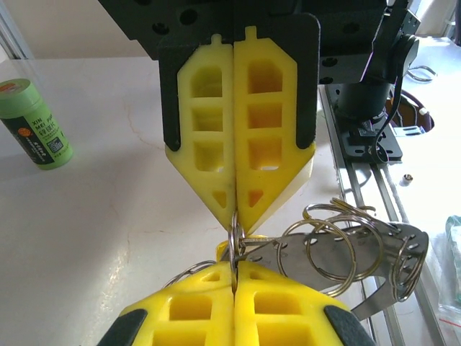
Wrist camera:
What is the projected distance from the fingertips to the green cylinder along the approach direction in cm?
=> Approximately 24.7 centimetres.
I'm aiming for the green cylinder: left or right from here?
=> Left, that's it.
